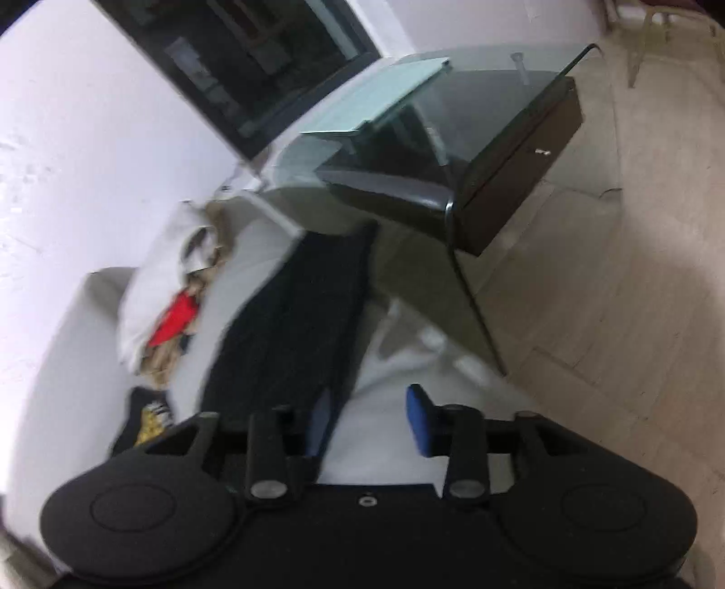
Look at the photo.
Q1. which of the surface at (x=577, y=443) and the surface at (x=120, y=121) does the camera see from farther away
Options: the surface at (x=577, y=443) | the surface at (x=120, y=121)
A1. the surface at (x=120, y=121)

Q2. Along the viewing direction, how far away is the surface at (x=624, y=280)?
Options: 0.702 m | 0.170 m | 0.438 m | 0.273 m
A2. 0.702 m

Q3. Okay, how far behind the surface at (x=366, y=336) does the surface at (x=328, y=103) sit?
Options: 0.270 m | 0.785 m | 0.461 m
A3. 0.461 m

Q4. How far are the surface at (x=624, y=280) and the surface at (x=328, y=103) from each other?
Options: 0.625 m | 0.886 m
A4. 0.886 m

Q5. What depth does the camera see the surface at (x=352, y=351) at?
Options: 0.150 m | 0.240 m
A5. 0.240 m

Q6. Depth of the surface at (x=385, y=397) from the viewer?
Options: 0.209 m | 0.106 m | 0.053 m
A6. 0.209 m

